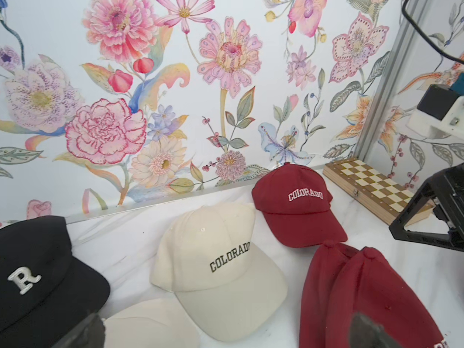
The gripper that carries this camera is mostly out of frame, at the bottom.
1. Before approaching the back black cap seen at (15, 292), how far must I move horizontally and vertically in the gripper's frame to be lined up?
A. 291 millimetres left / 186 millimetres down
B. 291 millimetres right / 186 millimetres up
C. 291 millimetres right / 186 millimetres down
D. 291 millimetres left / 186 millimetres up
A.
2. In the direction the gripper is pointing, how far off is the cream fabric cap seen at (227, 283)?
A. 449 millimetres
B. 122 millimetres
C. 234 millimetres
C.
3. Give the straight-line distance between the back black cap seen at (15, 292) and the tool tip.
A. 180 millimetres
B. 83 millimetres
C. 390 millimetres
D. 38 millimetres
C.
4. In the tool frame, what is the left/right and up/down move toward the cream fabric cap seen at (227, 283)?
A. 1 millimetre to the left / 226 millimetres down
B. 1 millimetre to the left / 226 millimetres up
A.
